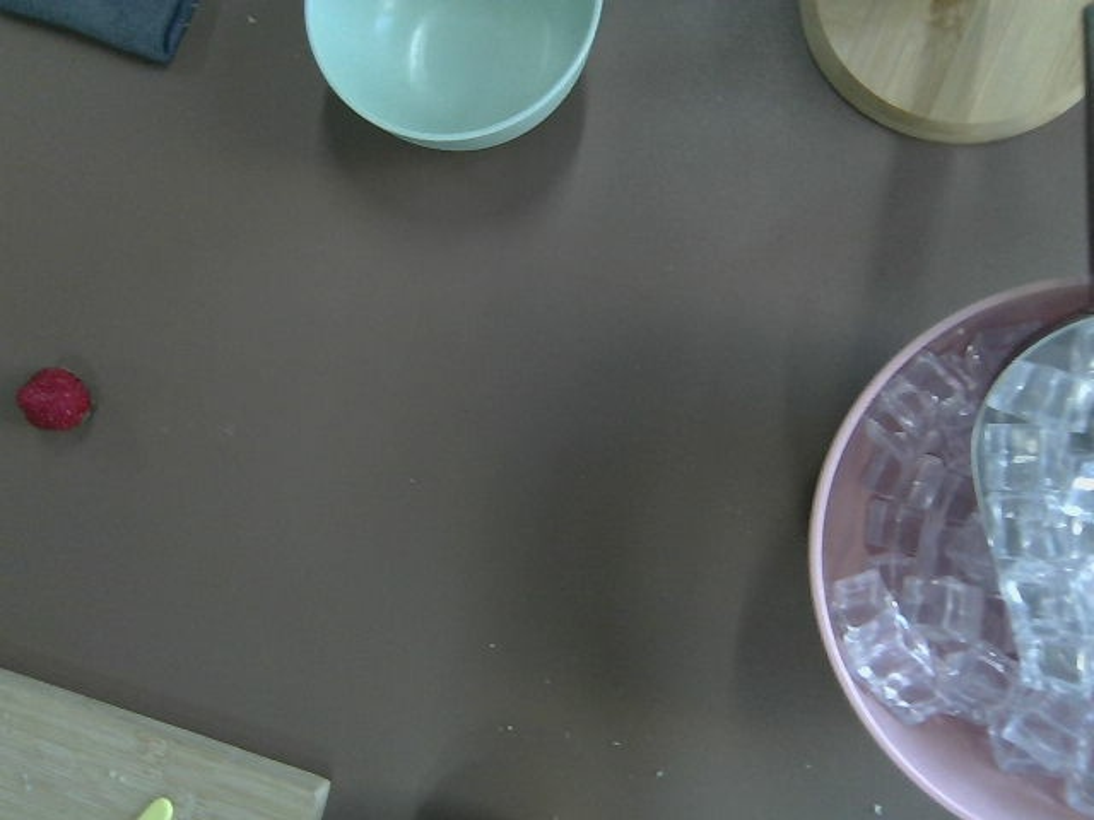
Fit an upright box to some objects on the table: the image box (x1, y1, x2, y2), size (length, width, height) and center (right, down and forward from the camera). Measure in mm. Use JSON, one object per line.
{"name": "red raspberry", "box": [17, 367, 92, 430], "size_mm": [30, 25, 29], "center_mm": [-247, -4, 404]}

